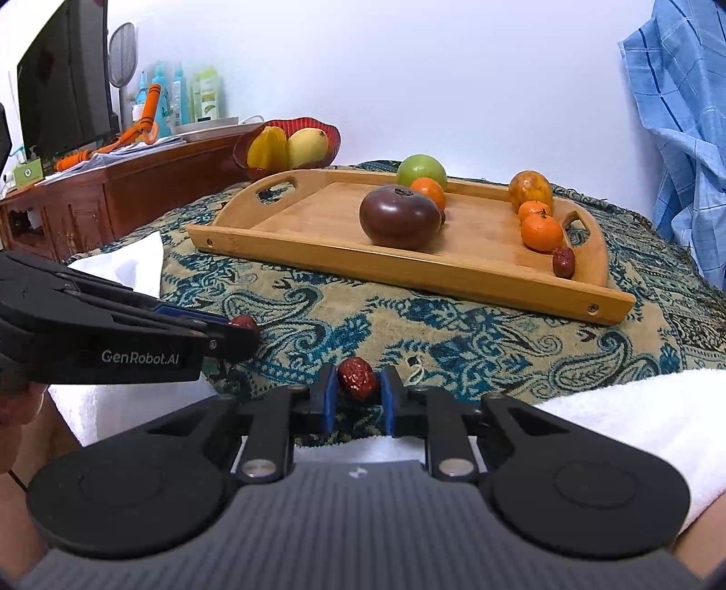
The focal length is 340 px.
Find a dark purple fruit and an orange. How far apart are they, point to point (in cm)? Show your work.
Dark purple fruit: at (397, 216), depth ≈ 25.3 cm
Orange: at (543, 234), depth ≈ 26.5 cm
Difference in the image plane ≈ 13.4 cm
Depth difference = 26.5 - 25.3 = 1.2 cm
Total distance = √(difference in the image plane² + depth difference²) = √(13.4² + 1.2²) = 13.5 cm
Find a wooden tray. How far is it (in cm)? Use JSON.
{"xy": [520, 275], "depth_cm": 20.3}
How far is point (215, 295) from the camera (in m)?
0.250
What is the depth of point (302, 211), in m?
0.377
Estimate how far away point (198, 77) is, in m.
0.690
